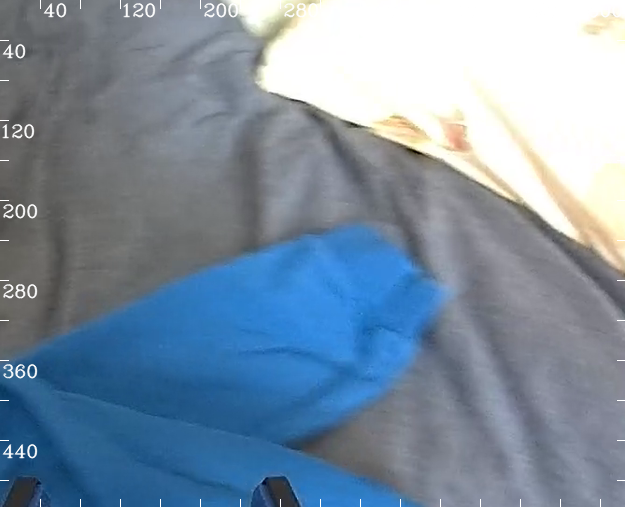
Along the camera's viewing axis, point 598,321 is 12 inches out.
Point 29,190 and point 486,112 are 14 inches apart.
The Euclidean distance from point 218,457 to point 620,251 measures 11 inches.
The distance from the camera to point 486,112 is 16 inches.
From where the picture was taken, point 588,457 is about 10 inches away.
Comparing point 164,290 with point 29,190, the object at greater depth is point 29,190.
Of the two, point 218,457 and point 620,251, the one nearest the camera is point 218,457.
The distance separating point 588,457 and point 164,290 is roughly 10 inches.
